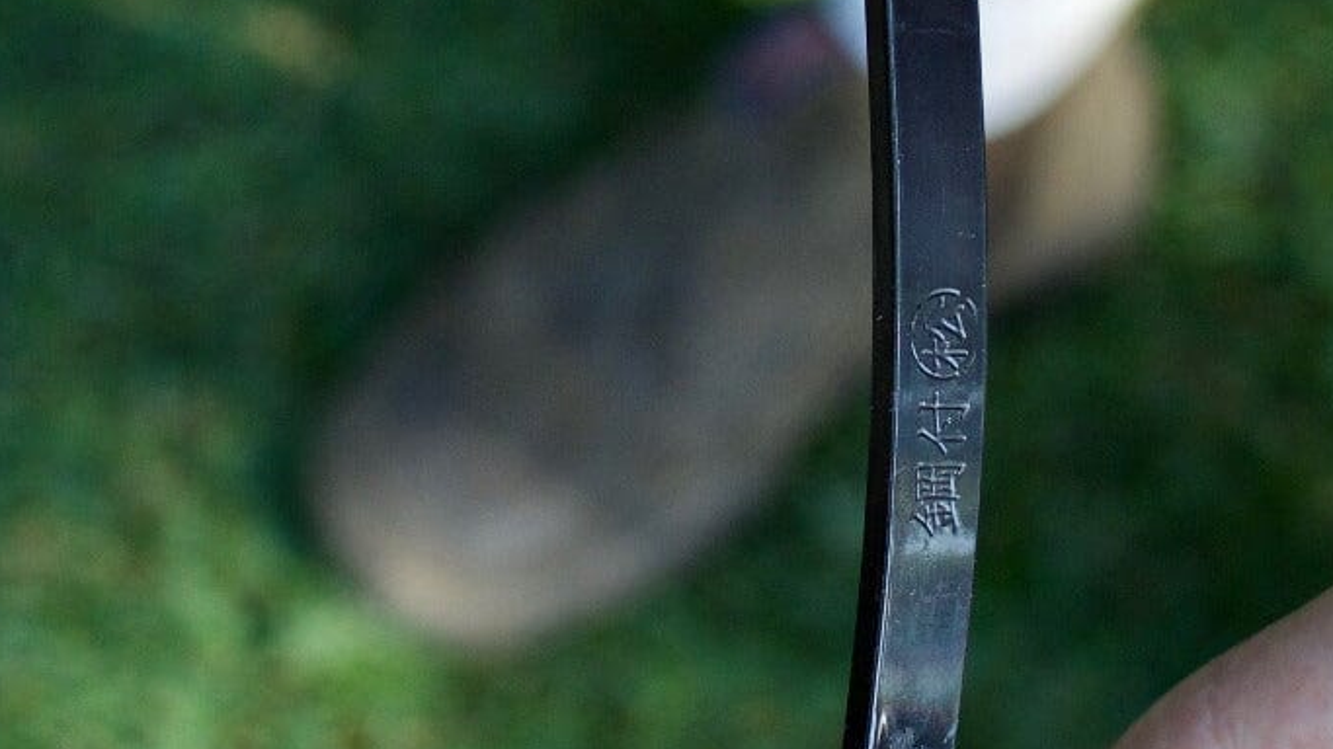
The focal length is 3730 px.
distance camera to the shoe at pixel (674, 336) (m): 1.057
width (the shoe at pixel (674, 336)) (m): 0.102
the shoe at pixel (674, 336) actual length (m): 0.270
